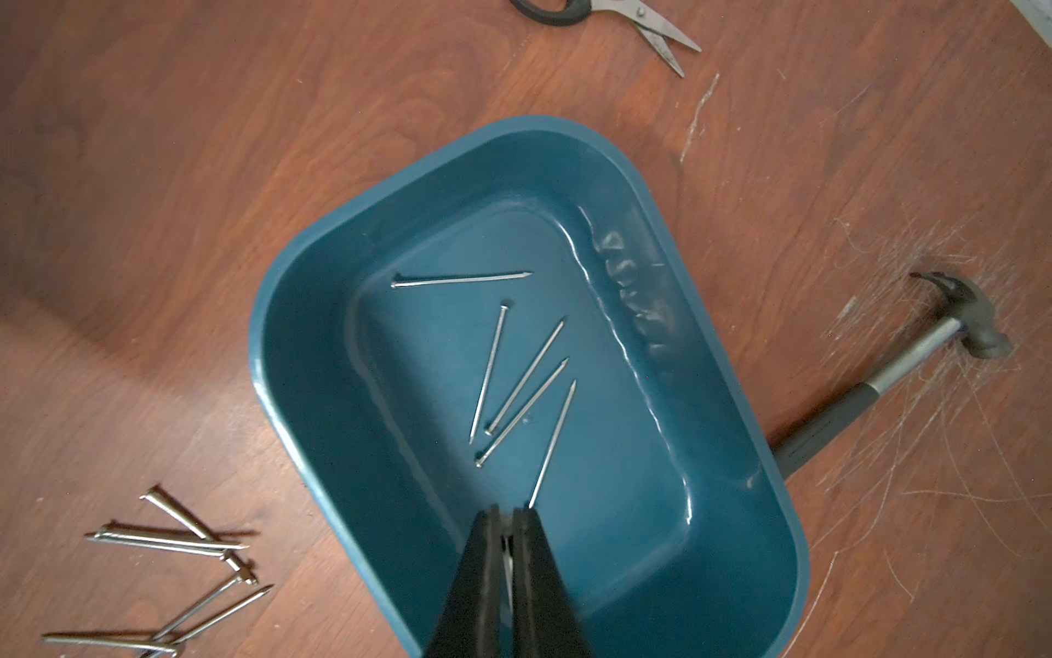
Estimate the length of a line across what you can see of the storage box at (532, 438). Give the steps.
Actual span ~ 16.4 cm
Endpoints: (335, 532), (723, 348)
Apparent span = sqrt((723 - 335)**2 + (532 - 348)**2) = 429 px
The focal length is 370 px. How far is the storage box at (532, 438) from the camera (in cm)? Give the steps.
Depth = focal length * actual span / apparent span = 370 * 16.4 / 429 = 14.1 cm
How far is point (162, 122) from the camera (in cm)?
17.8
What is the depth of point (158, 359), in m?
0.18
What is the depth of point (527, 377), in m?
0.20
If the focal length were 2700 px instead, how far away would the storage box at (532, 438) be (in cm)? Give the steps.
Depth = focal length * actual span / apparent span = 2700 * 16.4 / 429 = 103.2 cm
